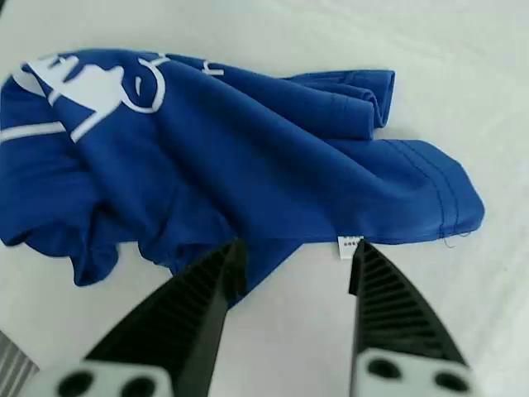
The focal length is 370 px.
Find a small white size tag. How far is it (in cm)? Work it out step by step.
Pixel: (348, 243)
Edge pixels: (350, 236), (350, 258)
Size in pixels = 258 - 236 = 22 px
True size ~ 1.2 cm
Distance = focal length * true size / size in pixels = 370 * 1.2 / 22 = 20.2 cm
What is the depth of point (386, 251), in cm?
19.3
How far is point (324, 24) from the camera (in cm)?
21.7
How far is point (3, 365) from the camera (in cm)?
26.3
